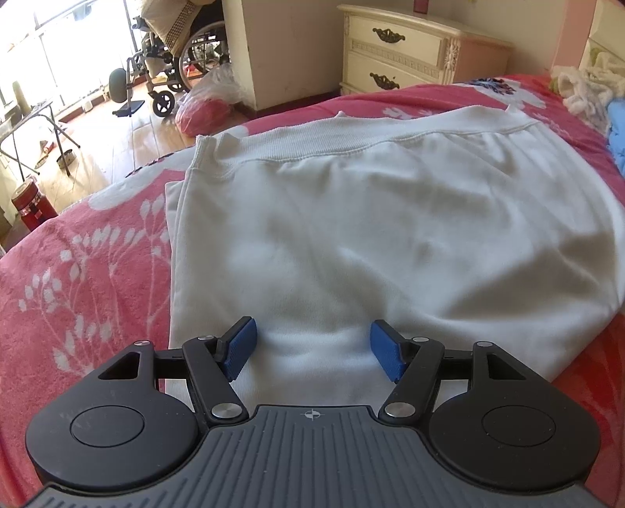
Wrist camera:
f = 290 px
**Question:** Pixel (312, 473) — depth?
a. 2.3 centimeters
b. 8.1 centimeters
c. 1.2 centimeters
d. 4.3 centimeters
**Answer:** d

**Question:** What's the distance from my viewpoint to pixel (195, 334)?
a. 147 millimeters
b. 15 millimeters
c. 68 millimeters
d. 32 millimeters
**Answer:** a

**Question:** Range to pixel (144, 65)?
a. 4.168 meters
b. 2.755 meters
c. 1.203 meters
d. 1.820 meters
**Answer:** c

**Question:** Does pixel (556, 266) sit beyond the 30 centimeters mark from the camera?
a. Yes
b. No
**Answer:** b

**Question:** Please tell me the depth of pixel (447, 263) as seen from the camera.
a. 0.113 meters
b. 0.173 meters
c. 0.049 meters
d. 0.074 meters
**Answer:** b

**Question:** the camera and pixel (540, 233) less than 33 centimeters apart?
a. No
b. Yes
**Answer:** b

